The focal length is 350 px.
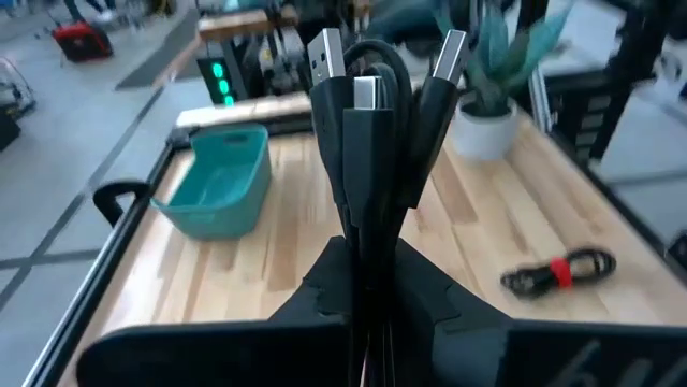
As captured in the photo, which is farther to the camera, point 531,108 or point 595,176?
point 531,108

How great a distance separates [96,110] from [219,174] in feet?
10.115

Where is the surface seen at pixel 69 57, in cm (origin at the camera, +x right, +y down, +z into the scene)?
(-319.2, -159.8, 396.6)

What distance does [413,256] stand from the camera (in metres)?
0.090

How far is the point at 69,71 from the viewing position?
3.760 meters

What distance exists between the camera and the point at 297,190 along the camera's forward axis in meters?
0.595

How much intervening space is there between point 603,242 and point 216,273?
51.4 cm

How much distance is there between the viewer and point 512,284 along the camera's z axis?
0.400 meters

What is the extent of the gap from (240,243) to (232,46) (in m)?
1.488

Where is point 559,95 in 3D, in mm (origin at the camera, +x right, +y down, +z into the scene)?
(429, -202, 690)

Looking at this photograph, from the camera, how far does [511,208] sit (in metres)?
0.502

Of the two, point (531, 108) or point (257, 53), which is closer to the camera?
point (531, 108)

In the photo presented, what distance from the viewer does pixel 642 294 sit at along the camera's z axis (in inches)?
15.06

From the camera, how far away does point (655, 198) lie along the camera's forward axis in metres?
1.580

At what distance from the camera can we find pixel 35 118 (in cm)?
298.7

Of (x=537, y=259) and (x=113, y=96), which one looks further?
(x=113, y=96)

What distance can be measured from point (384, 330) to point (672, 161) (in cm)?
232.6
